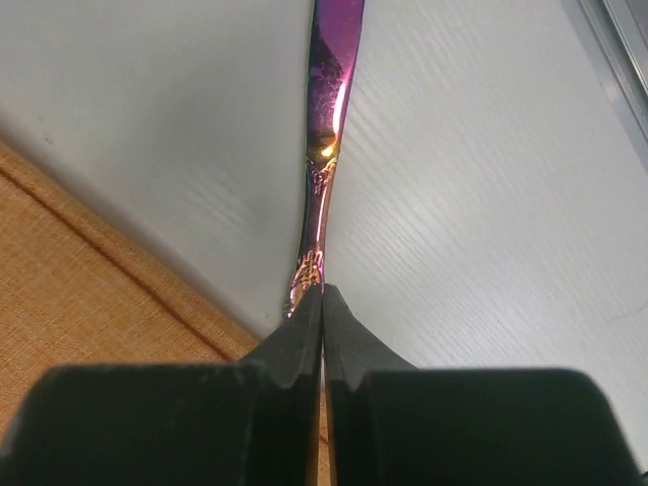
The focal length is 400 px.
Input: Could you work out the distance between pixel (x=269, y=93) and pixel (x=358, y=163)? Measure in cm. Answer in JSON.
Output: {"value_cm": 5.0}
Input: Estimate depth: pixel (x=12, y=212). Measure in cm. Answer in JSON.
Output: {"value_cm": 15.6}
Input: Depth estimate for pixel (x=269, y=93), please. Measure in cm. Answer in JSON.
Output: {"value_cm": 16.7}
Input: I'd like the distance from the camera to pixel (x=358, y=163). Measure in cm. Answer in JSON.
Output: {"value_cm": 18.1}
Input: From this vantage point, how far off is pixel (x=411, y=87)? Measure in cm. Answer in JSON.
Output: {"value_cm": 17.2}
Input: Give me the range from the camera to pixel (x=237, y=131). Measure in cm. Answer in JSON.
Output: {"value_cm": 17.1}
